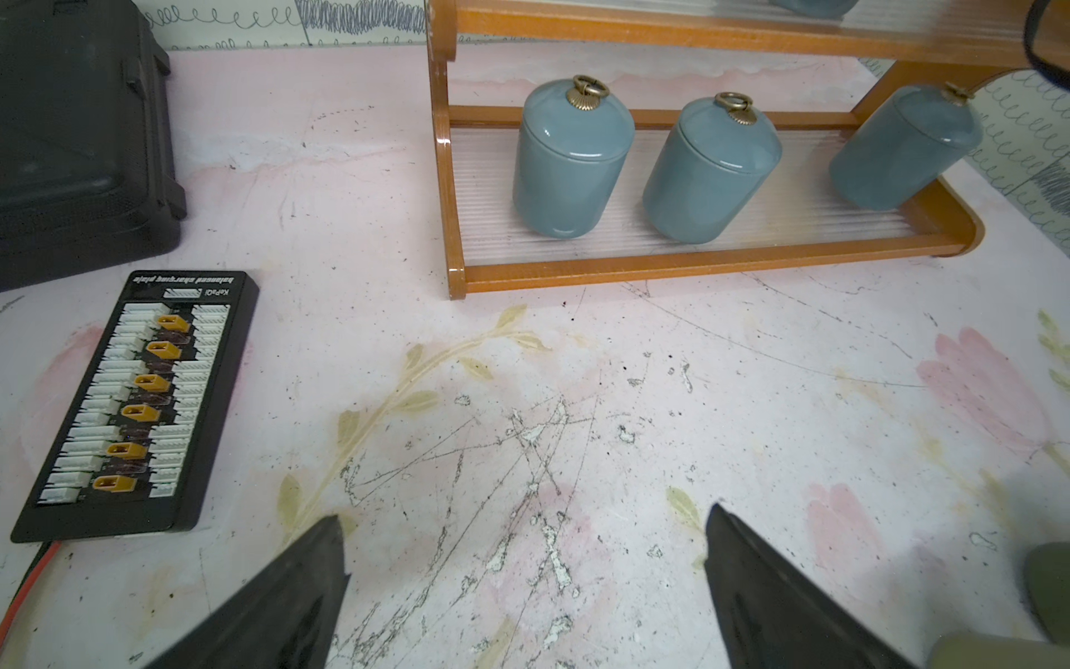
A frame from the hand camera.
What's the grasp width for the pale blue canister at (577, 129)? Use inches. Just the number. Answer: 2.7
